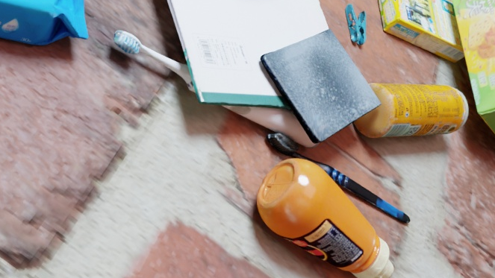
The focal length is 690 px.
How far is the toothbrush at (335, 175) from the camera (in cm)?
66.9
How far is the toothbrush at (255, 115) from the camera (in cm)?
62.0
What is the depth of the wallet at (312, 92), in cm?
66.7
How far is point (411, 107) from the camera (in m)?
0.73
